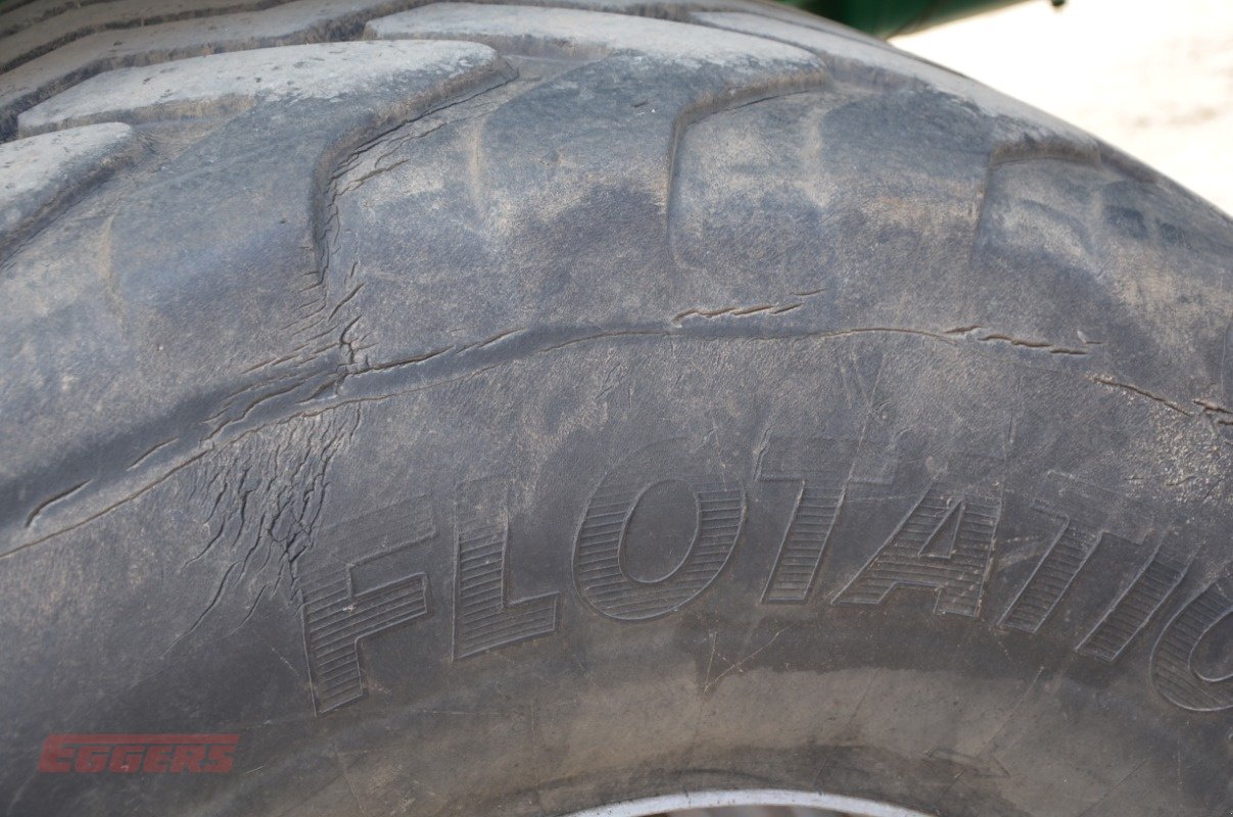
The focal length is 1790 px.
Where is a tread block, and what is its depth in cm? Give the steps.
Pixel: (240, 83)
Edge pixels: (18, 119), (488, 49)
Size in the image = √((488 - 18)² + (119 - 49)²) = 475 px
Physical size ≈ 24.0 cm
Depth = focal length × physical size / size in the image = 1790 × 24.0 / 475 = 90.4 cm
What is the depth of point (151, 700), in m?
0.807
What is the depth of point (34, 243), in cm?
82.2
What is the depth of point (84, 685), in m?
0.796
